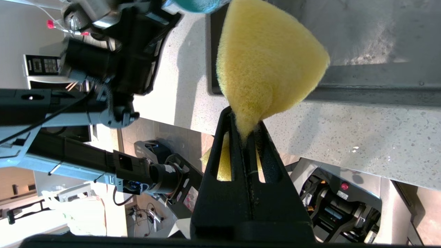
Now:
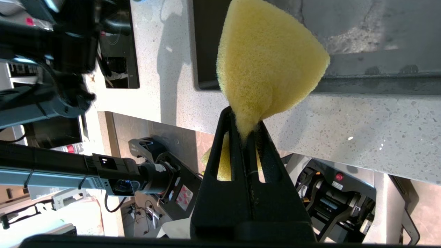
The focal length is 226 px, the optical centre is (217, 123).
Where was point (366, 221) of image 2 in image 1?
[371, 232]
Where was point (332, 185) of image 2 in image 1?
[337, 194]
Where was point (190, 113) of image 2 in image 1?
[202, 116]
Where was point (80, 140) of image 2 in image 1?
[89, 140]
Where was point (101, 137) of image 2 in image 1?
[111, 137]
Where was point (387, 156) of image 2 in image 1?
[396, 163]
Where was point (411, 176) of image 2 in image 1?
[419, 183]
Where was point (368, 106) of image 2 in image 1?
[379, 114]
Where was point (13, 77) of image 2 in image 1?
[30, 75]
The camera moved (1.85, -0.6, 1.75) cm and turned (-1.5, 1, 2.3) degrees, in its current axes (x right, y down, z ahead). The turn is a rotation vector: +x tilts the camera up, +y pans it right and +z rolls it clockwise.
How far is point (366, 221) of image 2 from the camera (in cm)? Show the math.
Same point in image 1: (371, 232)
Lens distortion: small
Without the rotation = (371, 232) rotated by (1.5, -1, -2.3) degrees = (368, 218)
Shift in y = 218 - 221 = -3 px, too small to triangulate
Depth by eye: about 94.4 cm
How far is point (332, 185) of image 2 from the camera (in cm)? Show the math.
Same point in image 1: (337, 194)
Lens distortion: small
Without the rotation = (337, 194) rotated by (1.5, -1, -2.3) degrees = (334, 182)
Shift in y = 182 - 185 = -3 px, too small to triangulate
Depth by eye: about 98.2 cm
